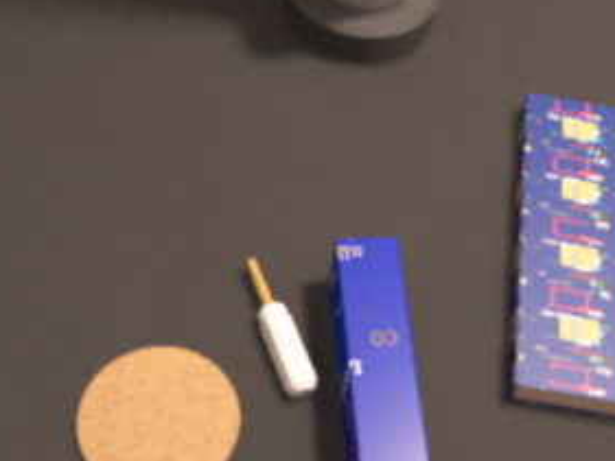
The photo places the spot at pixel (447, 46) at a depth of 0.815 m.
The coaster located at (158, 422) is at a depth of 0.630 m.
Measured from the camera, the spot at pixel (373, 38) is 0.771 m away.
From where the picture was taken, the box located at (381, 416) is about 0.598 m away.
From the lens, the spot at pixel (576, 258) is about 0.695 m away.
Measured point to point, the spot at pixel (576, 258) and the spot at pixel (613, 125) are 0.119 m apart.
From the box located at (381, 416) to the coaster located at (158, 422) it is 0.125 m.
